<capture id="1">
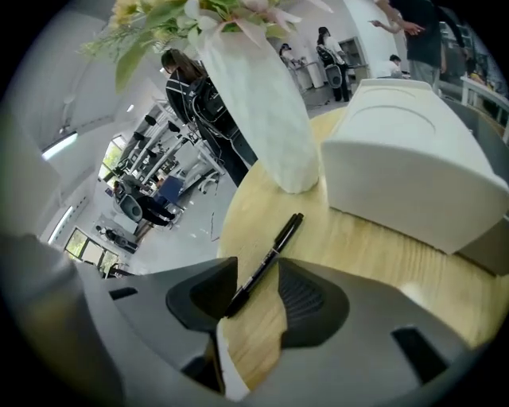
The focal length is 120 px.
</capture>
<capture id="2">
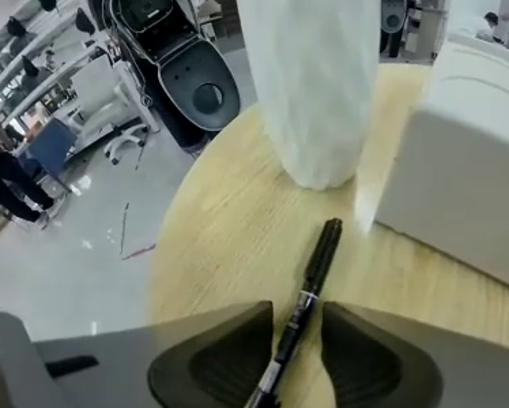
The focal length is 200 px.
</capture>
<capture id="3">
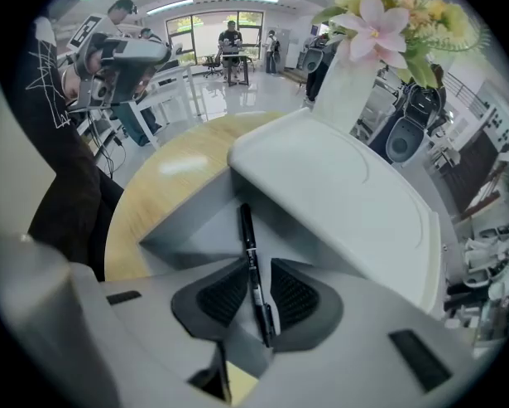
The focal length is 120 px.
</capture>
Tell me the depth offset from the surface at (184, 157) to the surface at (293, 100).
69.8 inches
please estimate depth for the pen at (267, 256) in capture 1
4.9 inches
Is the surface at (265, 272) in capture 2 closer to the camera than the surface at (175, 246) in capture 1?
yes
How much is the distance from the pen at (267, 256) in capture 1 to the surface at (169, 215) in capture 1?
102.0 inches
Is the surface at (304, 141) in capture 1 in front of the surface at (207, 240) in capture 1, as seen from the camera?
yes
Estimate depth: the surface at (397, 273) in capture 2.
3.7 inches
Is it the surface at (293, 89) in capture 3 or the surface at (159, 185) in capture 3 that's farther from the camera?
the surface at (293, 89) in capture 3
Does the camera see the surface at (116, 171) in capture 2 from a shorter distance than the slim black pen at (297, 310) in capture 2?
no
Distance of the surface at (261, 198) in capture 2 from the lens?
6.2 inches
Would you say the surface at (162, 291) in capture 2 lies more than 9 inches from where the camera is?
no
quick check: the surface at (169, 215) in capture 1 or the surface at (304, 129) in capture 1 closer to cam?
the surface at (304, 129) in capture 1
